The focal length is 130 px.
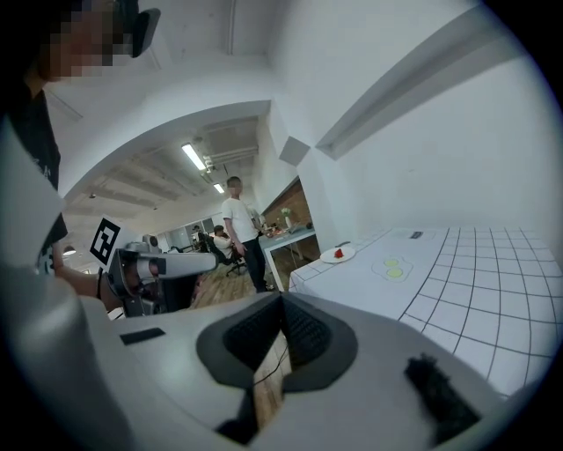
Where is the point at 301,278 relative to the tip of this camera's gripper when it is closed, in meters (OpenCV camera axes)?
(0.077, 0.155, 0.371)

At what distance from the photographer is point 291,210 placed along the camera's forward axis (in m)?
2.542

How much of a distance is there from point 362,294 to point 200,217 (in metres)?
6.503

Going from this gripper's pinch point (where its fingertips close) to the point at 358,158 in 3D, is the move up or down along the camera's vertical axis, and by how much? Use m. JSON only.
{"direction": "up", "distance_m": 0.529}

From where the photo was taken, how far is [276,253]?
3.808 meters

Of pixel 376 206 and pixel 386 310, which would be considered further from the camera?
pixel 376 206

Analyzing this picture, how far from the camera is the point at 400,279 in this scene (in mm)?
267

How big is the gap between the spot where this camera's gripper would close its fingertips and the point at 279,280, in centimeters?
146.6

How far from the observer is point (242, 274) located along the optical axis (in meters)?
2.864

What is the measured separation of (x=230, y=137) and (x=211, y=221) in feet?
12.894

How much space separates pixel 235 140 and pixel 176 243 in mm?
5258

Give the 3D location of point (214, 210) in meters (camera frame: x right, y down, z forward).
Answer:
(-3.093, -0.588, 5.578)

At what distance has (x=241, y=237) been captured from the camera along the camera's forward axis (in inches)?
62.01

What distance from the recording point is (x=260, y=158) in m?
3.103

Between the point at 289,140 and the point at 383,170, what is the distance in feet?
2.491

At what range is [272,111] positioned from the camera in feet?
3.571

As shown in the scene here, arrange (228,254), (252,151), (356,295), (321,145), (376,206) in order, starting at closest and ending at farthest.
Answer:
(356,295)
(376,206)
(321,145)
(228,254)
(252,151)

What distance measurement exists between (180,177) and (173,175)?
33.6 centimetres

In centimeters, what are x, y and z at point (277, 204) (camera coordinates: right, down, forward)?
(-13.0, -48.7, 333.1)

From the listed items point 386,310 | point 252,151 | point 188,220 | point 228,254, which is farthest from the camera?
point 188,220

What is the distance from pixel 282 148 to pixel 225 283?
2.765 metres

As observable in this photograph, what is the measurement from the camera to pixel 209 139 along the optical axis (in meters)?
2.461

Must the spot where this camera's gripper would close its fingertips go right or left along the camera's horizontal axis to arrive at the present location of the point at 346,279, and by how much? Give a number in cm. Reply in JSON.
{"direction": "right", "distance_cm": 20.6}

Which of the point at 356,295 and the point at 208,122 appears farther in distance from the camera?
the point at 208,122

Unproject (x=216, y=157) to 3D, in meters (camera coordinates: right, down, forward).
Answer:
(-1.560, -1.583, 2.758)

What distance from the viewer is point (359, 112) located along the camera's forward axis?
0.599 meters

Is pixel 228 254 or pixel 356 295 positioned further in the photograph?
pixel 228 254
